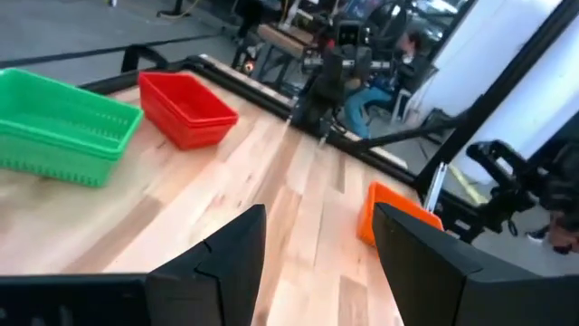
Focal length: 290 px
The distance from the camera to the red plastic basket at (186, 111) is 583 mm.
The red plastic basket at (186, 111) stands 72 mm high.
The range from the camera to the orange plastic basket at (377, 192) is 577 mm.
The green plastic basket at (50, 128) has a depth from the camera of 388 mm.
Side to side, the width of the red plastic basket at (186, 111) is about 177 mm.
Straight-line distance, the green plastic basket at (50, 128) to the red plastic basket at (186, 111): 233 mm.
